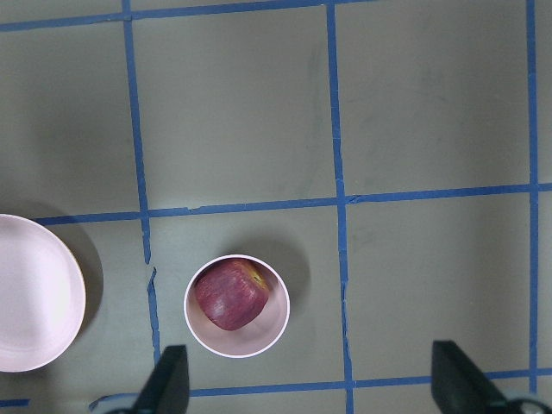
> Exceeds 130 mm in width: the apple?
nope
> Tell me the distance from the viewpoint to the apple. (in millimeters) No need to be exact.
That's 463 mm.
> I want to know how far the plate at [43, 295] is from the camera. (in millimeters) No need to be exact.
Looks like 498 mm.
